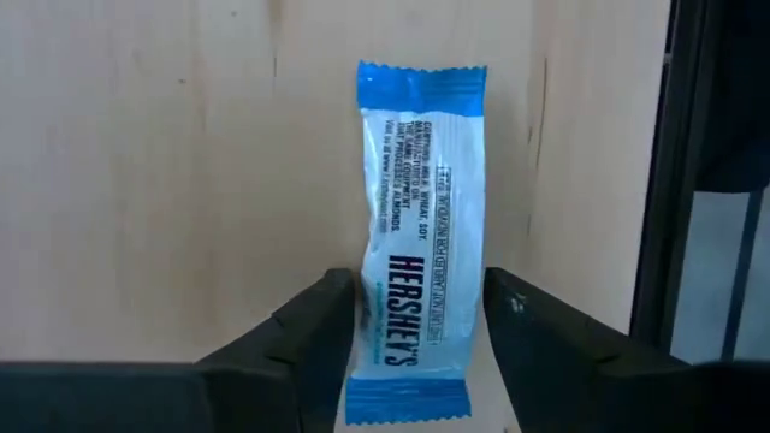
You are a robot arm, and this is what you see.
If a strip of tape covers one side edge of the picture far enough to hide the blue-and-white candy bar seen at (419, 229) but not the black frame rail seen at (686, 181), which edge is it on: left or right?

Left

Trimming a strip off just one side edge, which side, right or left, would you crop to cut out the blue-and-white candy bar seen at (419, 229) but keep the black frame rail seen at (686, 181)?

Left

